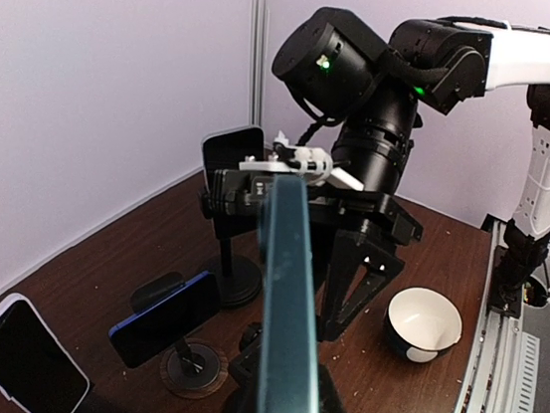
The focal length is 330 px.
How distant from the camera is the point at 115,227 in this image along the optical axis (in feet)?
2.112

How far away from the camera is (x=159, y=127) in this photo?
718 millimetres

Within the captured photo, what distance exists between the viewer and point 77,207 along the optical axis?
601 mm

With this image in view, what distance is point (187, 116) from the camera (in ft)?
2.553

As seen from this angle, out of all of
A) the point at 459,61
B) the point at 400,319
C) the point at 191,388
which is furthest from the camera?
the point at 400,319

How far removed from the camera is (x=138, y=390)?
1.223 feet

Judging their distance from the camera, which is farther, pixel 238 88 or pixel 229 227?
pixel 238 88

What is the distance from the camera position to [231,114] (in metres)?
0.914

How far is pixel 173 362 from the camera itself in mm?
404

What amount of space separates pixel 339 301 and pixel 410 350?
0.253 m

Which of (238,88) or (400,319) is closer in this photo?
(400,319)

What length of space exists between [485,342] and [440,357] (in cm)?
9.5

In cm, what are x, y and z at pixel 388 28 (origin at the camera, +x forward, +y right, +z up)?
(66.6, 25.7, 41.0)

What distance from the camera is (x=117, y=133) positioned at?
2.070 ft

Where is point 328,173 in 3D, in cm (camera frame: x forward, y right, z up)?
(19.7, 3.2, 2.0)

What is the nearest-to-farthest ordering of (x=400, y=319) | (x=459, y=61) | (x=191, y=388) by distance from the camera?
(x=459, y=61) → (x=191, y=388) → (x=400, y=319)

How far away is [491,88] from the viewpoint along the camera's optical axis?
236 mm

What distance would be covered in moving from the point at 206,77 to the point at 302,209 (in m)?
0.795

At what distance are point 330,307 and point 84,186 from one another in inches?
22.98

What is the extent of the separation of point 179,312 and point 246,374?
0.192m

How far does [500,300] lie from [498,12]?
57.2 cm

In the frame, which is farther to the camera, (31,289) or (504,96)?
(504,96)

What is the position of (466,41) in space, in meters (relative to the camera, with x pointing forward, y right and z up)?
(0.204, 0.144, 0.126)
